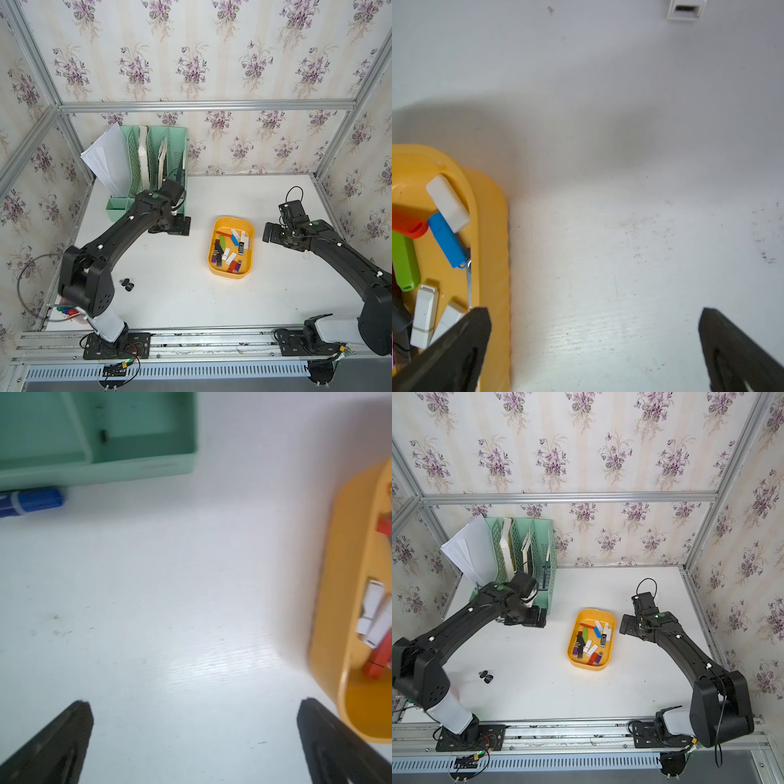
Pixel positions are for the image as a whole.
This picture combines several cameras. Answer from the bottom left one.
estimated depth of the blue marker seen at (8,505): 18.3 cm
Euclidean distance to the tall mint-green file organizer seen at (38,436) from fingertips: 22.4 cm
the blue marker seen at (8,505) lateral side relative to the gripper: left
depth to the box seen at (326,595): 21.7 cm
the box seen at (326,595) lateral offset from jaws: 12.9 cm right
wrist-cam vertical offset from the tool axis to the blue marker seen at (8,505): 6.1 cm up
